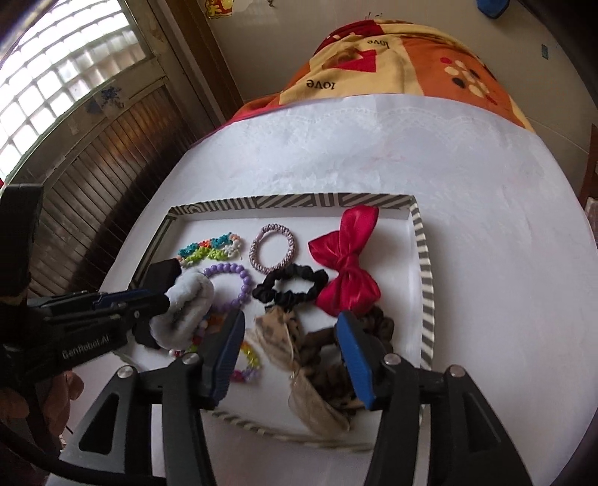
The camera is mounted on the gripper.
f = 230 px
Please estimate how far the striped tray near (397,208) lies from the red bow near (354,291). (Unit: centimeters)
11.1
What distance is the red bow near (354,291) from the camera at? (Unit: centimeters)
17.4
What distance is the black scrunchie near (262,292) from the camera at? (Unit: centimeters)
20.9
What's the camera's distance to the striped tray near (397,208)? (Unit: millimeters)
220
